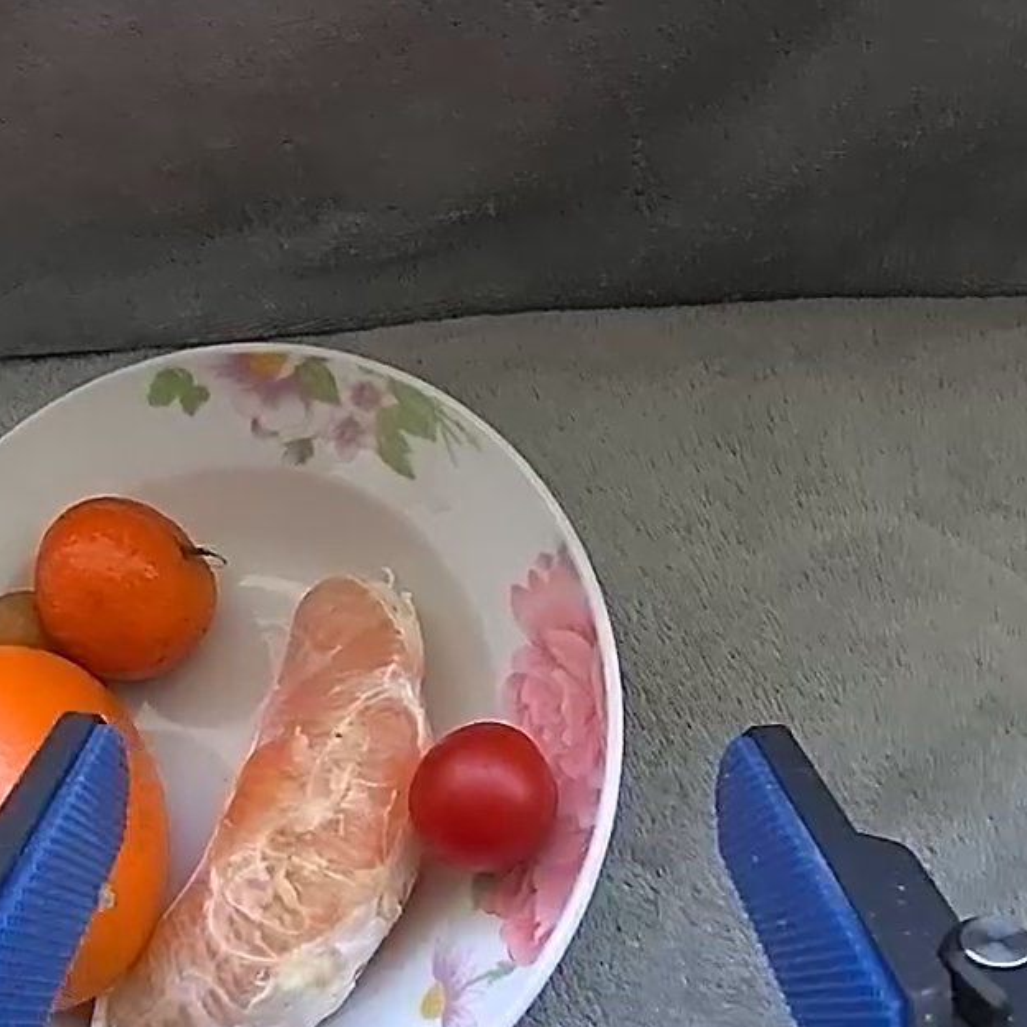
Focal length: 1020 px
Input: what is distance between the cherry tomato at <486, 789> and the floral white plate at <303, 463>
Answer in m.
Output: 0.094 m
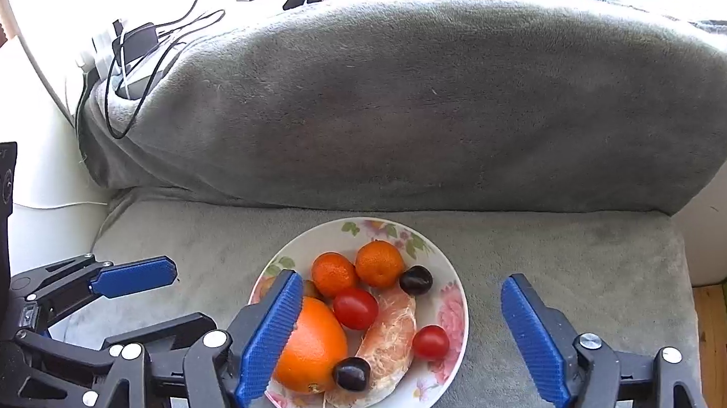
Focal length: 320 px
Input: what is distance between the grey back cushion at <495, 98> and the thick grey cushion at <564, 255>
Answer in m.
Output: 0.156 m
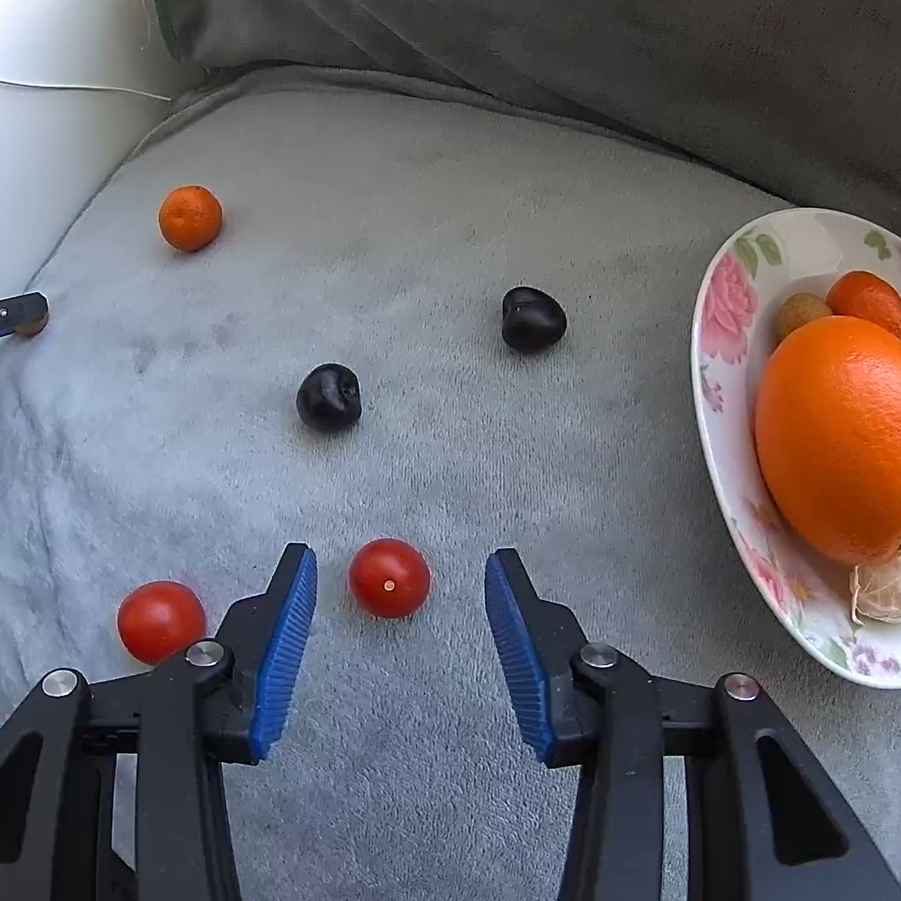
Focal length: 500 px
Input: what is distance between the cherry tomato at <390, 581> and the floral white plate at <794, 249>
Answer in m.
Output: 0.195 m
